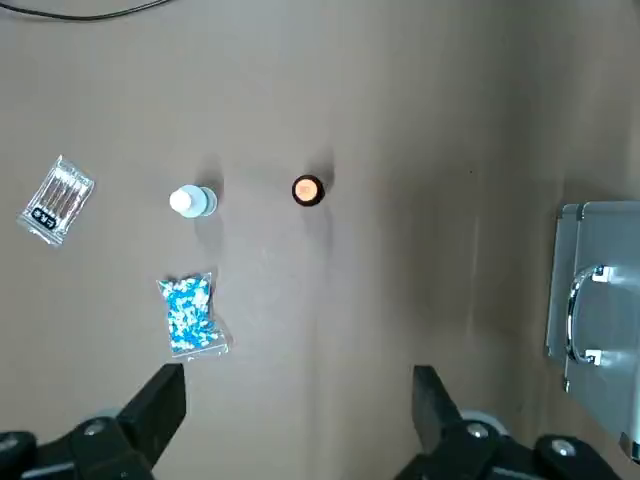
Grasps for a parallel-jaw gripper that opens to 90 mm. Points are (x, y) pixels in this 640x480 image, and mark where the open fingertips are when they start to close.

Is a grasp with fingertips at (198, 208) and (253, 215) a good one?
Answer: No

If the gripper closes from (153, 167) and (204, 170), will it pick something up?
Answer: No

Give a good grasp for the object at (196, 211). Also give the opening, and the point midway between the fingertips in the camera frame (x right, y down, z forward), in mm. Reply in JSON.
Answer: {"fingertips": [[192, 179], [192, 223]], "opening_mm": 63, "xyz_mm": [-184, -63, 551]}

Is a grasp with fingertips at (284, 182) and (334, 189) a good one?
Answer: Yes

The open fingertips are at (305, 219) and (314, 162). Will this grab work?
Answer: Yes

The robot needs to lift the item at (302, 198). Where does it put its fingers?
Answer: [[295, 210], [323, 174]]

